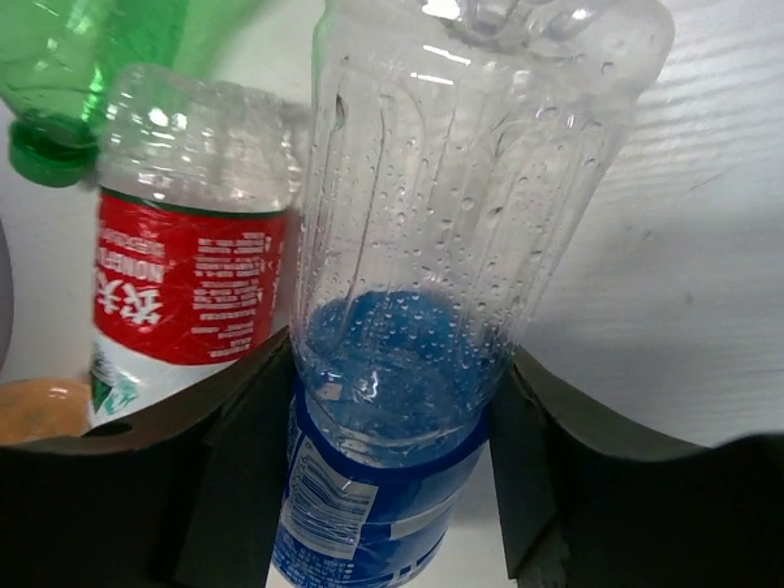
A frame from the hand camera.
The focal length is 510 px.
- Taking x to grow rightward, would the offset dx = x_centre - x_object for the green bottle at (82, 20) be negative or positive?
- positive
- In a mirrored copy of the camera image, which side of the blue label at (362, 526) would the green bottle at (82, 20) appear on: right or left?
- right
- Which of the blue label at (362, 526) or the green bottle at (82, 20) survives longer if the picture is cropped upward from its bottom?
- the green bottle
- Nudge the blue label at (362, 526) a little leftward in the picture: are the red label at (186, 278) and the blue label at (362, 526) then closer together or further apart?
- closer together
